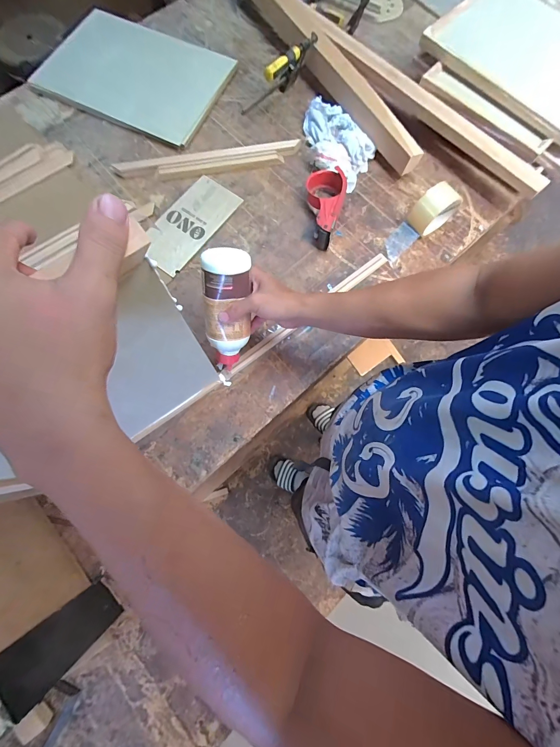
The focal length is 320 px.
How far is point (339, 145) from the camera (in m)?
0.664
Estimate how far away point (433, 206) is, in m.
0.609
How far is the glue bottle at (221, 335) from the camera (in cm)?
50.8
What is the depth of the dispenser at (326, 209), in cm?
64.7
